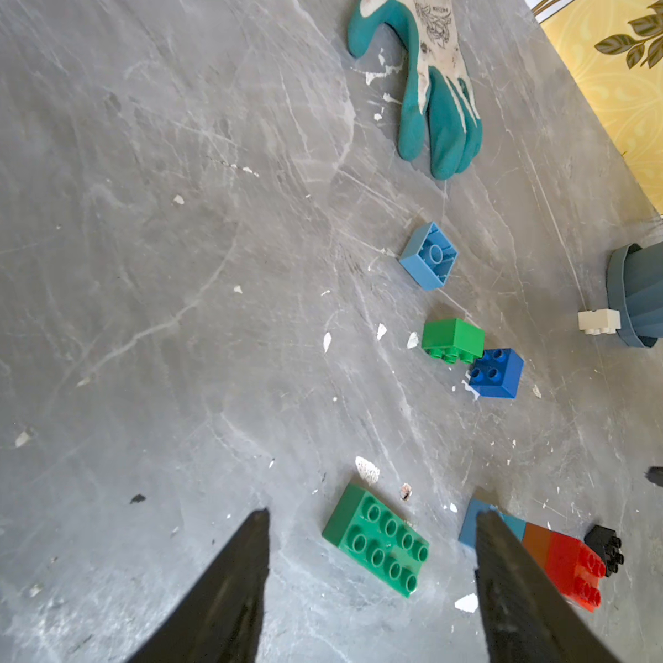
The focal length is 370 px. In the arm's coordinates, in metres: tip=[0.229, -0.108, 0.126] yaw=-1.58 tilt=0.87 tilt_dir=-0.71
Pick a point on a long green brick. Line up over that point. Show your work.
Long green brick: at (376, 539)
Spot straight below the gripper: (227, 459)
Error right in the picture ≈ 0.081 m
Error up in the picture ≈ -0.047 m
Picture right, in the arm's axes = (cos(yaw), sin(yaw)) = (cos(-1.58), sin(-1.58)) = (-0.009, -1.000)
Picture up, in the arm's axes = (-sin(yaw), cos(yaw)) = (1.000, -0.009)
Move = error right · picture right + error up · picture up = 0.081 · (-0.009, -1.000) + (-0.047) · (1.000, -0.009) = (-0.048, -0.081) m
Goal = tip + move = (0.229, -0.108) + (-0.048, -0.081) = (0.181, -0.189) m
Distance to move = √((-0.048)² + (-0.081)²) = 0.094 m
Lined up already (within 0.02 m)? 0.094 ≥ 0.02, so no
